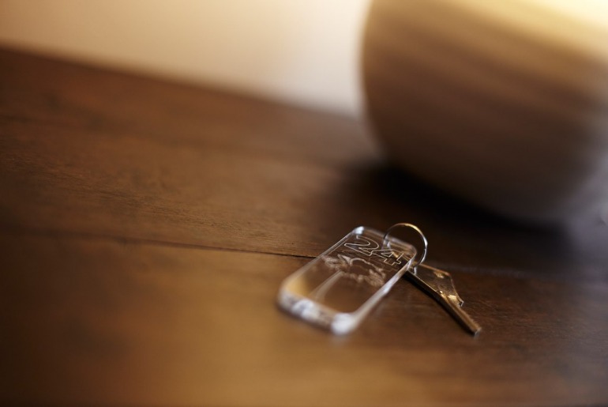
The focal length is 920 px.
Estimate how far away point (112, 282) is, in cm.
36.4
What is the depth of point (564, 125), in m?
0.480
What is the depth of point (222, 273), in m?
0.392
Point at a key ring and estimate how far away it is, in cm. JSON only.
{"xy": [417, 231], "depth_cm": 47.1}
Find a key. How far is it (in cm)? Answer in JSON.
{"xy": [443, 293], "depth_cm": 43.5}
